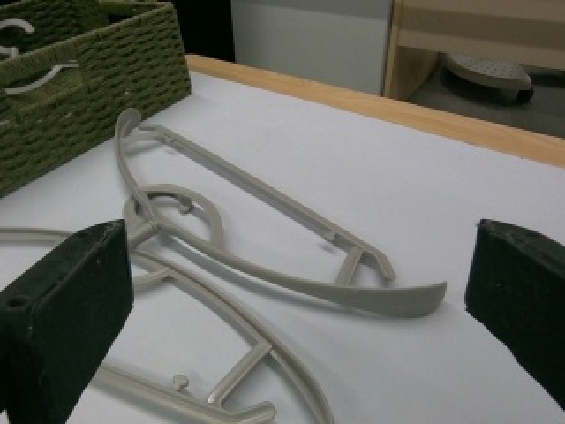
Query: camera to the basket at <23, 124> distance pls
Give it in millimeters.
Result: Approximately 381 millimeters.
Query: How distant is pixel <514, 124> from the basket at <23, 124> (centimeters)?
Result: Somewhere around 166.0 centimeters.
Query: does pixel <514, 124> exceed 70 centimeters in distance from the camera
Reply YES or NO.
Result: YES
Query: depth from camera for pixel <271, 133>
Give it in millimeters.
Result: 456 millimeters from the camera.
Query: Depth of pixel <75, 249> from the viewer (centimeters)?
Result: The camera is 7.6 centimeters from pixel <75, 249>.
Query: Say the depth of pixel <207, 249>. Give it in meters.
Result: It's roughly 0.306 meters from the lens.
